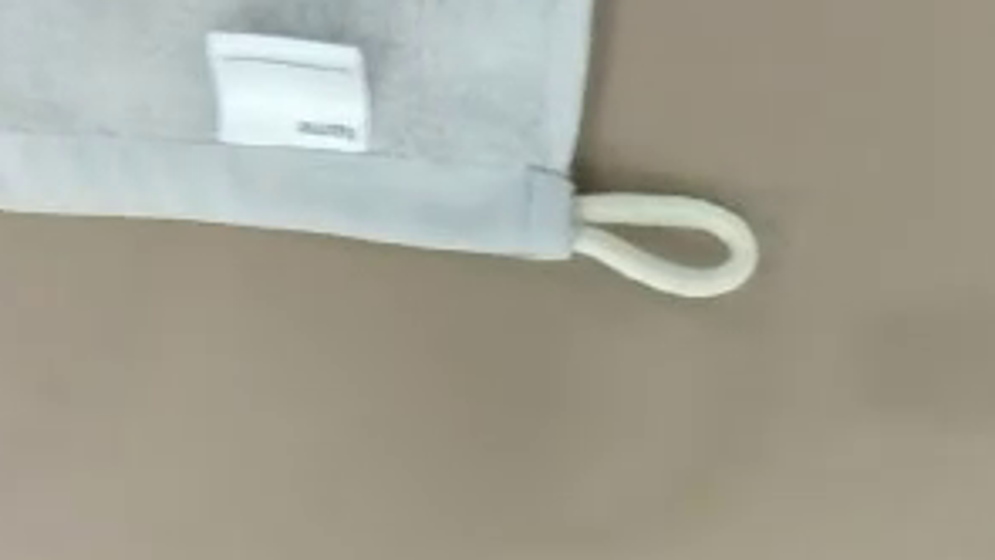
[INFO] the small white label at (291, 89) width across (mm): 22
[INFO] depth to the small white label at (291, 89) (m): 0.235
